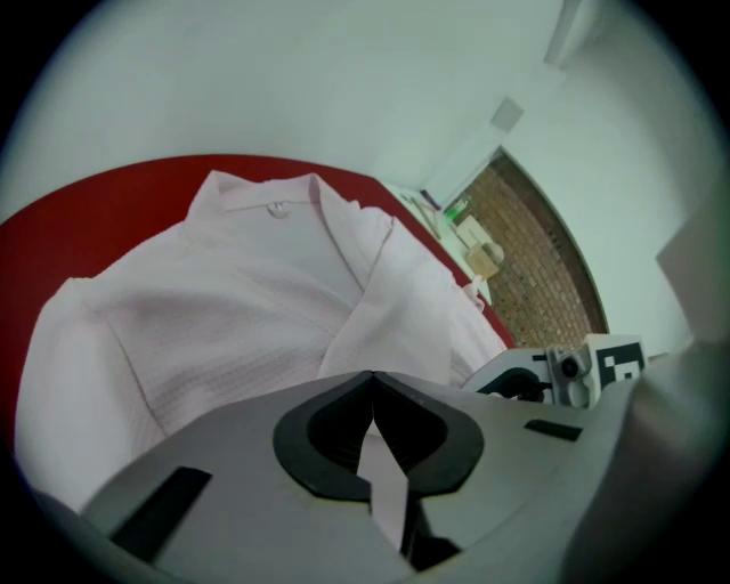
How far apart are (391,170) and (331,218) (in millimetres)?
544

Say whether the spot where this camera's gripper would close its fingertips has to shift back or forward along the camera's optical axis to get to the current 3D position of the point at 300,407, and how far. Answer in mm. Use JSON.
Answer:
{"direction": "back", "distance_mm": 46}

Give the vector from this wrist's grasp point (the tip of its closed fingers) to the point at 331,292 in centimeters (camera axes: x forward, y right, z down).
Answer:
(5.3, -4.4, -5.0)

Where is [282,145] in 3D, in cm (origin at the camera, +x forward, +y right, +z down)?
(24.9, -16.3, -27.0)

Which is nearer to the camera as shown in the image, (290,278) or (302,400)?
(302,400)

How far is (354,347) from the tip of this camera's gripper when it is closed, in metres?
0.037

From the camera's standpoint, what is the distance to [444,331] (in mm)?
235

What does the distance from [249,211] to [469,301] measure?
0.420 metres

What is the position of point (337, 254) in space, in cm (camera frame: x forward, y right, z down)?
(20.2, -3.9, -4.1)

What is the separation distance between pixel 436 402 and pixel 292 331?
10.1 cm

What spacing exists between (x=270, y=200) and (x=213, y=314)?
154mm

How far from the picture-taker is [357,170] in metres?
0.464

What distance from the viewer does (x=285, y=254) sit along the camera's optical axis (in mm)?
156

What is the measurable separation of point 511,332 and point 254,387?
195.9 centimetres

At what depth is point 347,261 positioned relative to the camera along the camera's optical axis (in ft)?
0.667

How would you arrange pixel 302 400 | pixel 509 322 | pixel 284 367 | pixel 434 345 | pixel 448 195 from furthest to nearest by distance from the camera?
pixel 509 322 → pixel 448 195 → pixel 434 345 → pixel 284 367 → pixel 302 400

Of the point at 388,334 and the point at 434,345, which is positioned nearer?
the point at 388,334

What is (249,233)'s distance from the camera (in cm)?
14.0

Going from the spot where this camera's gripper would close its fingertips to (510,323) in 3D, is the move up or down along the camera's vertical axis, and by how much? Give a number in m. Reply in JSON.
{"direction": "down", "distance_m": 0.271}

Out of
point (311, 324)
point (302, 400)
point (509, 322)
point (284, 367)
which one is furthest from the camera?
point (509, 322)

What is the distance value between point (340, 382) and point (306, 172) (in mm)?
358

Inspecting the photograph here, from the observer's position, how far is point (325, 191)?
22.9 cm

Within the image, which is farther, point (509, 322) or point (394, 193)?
point (509, 322)

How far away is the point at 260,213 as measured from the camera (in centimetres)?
16.2

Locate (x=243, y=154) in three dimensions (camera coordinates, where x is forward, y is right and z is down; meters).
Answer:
(0.207, -0.210, -0.225)

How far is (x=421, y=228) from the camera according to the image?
505mm

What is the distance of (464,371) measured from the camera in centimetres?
21.5
